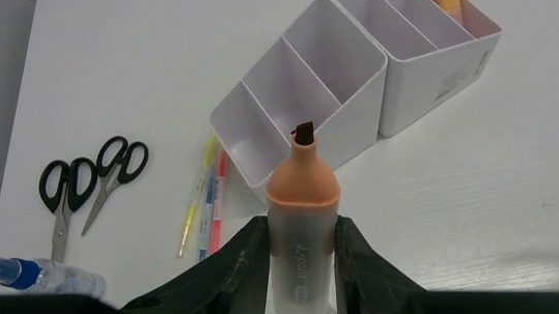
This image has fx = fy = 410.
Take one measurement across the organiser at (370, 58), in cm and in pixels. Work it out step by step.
Real size ≈ 25.5 cm
Opposite edges: (226, 150), (442, 10)
Size in the image = √((442 − 226)² + (150 − 10)²) = 257 px
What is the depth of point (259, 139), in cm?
44.2
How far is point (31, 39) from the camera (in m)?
0.537
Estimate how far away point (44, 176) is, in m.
0.445
